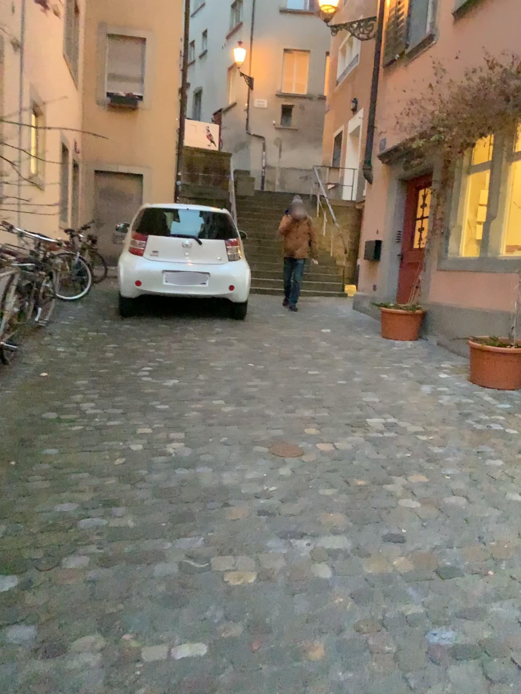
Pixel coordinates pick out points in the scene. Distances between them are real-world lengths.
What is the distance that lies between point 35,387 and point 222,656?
293 centimetres

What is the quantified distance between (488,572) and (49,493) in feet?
6.21

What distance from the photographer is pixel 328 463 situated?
311cm

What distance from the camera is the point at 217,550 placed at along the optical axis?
2230 millimetres

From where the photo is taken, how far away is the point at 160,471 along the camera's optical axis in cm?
291

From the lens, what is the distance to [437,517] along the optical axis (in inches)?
101

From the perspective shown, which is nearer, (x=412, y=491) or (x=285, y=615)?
(x=285, y=615)

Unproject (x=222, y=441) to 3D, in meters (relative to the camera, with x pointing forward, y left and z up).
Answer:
(3.35, 0.21, -0.60)

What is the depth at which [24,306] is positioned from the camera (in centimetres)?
469

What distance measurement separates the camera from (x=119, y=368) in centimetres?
475

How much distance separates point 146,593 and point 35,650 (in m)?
0.38

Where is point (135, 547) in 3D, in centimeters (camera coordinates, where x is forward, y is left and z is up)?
(223, 48, -81)

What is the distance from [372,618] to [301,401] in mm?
2334

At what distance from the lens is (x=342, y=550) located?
7.45 feet

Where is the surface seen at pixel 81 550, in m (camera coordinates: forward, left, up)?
(2.20, 0.68, -0.81)

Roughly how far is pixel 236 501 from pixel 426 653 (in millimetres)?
1101

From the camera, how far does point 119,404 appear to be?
12.8 ft

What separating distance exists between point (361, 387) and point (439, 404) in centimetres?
62

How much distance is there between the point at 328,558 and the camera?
221cm
